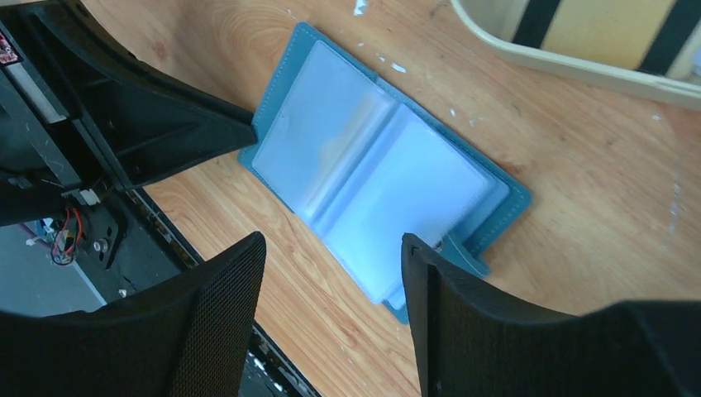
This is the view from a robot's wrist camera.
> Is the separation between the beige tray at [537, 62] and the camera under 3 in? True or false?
False
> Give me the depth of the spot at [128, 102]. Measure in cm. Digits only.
19.8
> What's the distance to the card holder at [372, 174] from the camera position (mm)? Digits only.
198
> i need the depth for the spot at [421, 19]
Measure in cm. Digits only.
18.2
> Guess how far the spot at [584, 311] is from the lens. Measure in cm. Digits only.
16.9
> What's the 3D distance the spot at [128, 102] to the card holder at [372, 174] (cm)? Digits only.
14.2
